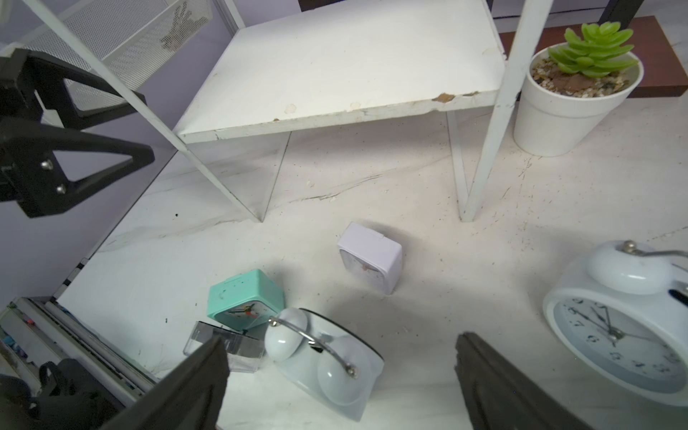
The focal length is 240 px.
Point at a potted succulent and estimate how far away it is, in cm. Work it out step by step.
Position in the image: (586, 73)
Opposite edges: (540, 51), (603, 117)
Size in the image = sqrt((603 - 540)^2 + (117 - 51)^2) = 91 px
True size ≈ 9.5 cm
Distance from the camera = focal length * true size / size in the image = 240 * 9.5 / 91 = 25.1 cm
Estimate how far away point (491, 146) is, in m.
0.19
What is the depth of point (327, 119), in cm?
19.4
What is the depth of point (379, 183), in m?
0.35
